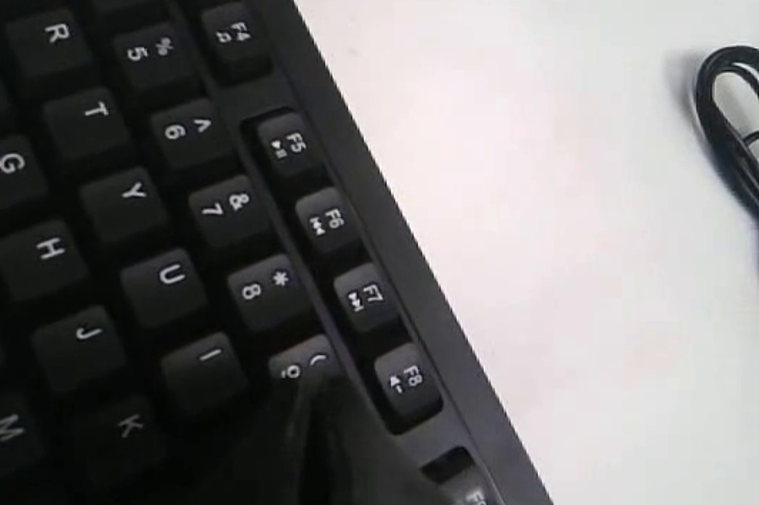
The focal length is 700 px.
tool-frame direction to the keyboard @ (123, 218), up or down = Up.
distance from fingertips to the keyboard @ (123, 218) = 6.2 centimeters.
